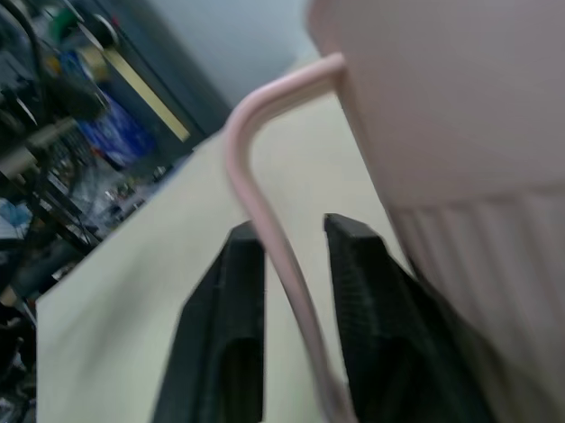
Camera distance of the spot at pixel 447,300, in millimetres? 67 mm or so.
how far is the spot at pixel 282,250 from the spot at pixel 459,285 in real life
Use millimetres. ~34 mm
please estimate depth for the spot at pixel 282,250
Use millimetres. Roughly 76 mm from the viewpoint.
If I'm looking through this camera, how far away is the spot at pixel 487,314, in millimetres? It's about 62 mm away.
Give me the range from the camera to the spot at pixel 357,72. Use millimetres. Roughly 67 mm from the viewpoint.
